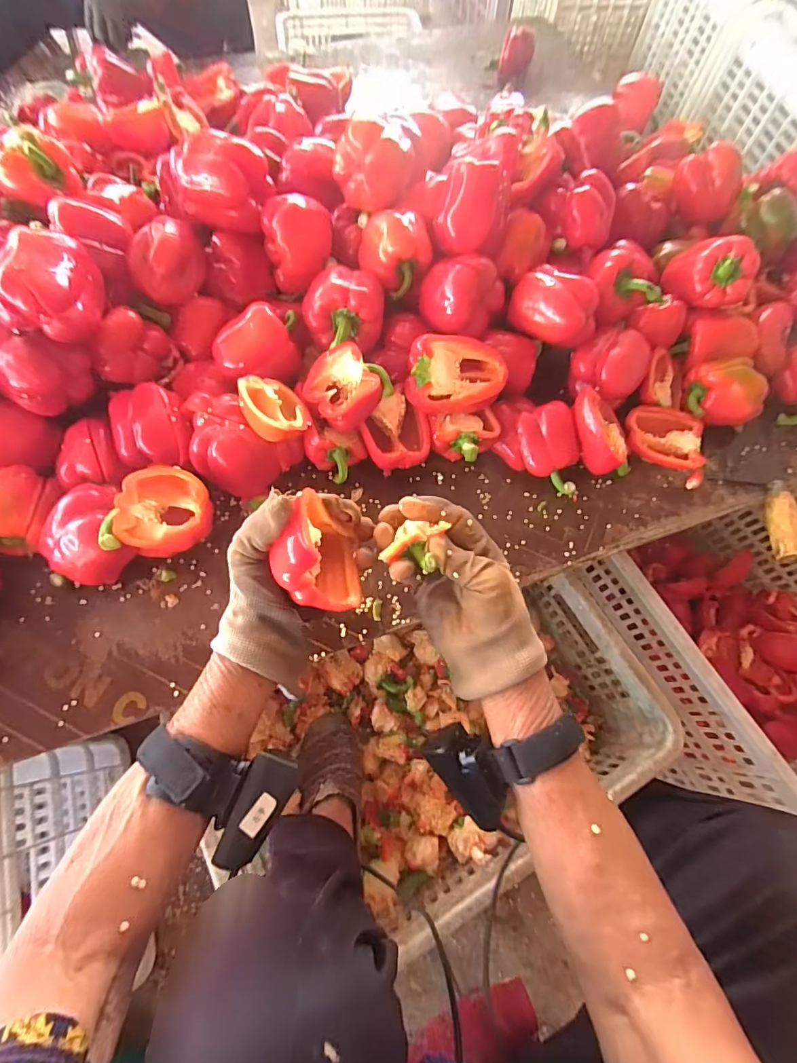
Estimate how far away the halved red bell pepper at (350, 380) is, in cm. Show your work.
Edges: (378, 367), (325, 422)
Real size ≈ 8.6 cm
Size in pixels = √((378 - 325)² + (422 - 367)²) = 76 px
Focal length ≈ 460 px
Distance = focal length × real size / size in pixels = 460 × 8.6 / 76 = 52.1 cm
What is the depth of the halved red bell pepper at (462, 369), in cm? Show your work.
Edges: (406, 380), (507, 380)
Real size ≈ 11.6 cm
Size in pixels = 507 - 406 = 101 px
Distance = focal length × real size / size in pixels = 460 × 11.6 / 101 = 52.8 cm
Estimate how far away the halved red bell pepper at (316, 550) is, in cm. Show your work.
Edges: (313, 490), (313, 609)
Real size ≈ 8.9 cm
Size in pixels = 609 - 490 = 119 px
Distance = focal length × real size / size in pixels = 460 × 8.9 / 119 = 34.4 cm
